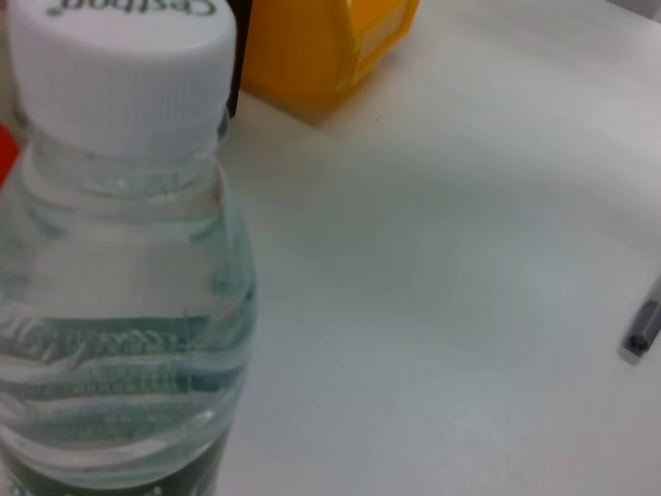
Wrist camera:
Input: Give me the depth of the point at (247, 351).
Output: 25 centimeters.
Input: Estimate the camera's range to the point at (334, 244).
Output: 33 centimeters.
Input: Which of these two is further from the camera: the point at (468, 437), the point at (548, 141)?
Output: The point at (548, 141).
Input: Is the camera more than 60 centimeters away from the point at (433, 464)? True or false?
Output: False.
Input: the depth at the point at (498, 431)?
Output: 27 centimeters.
